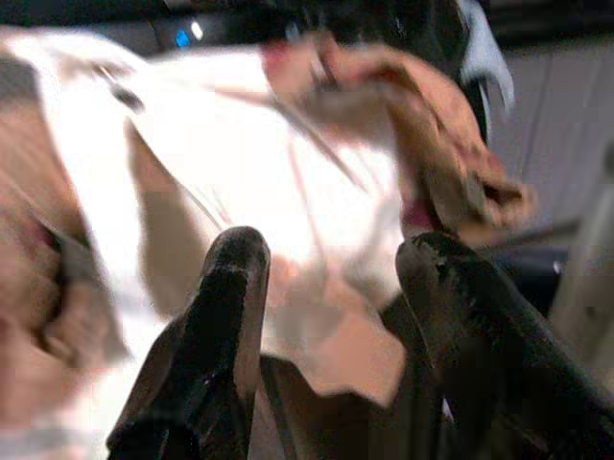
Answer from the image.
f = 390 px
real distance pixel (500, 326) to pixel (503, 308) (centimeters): 0.4
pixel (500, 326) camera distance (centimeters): 6.1
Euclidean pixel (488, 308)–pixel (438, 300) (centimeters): 1.2
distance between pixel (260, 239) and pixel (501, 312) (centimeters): 4.7
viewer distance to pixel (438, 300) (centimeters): 7.6
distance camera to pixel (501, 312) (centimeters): 6.3
